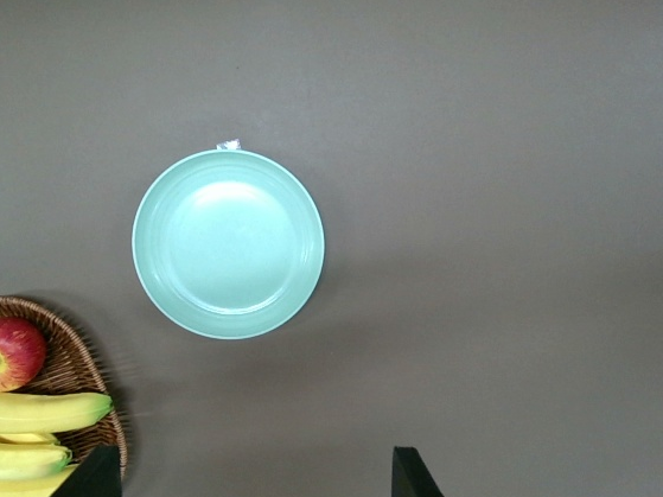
Q1. If the frame stays fixed, which way must the picture move to put the brown wicker basket @ 71,371 in the centre, right or left?
A1. right

Q2. If I add a logo on one half, which half makes it overlap the red apple @ 2,351, right or left?
A2. left

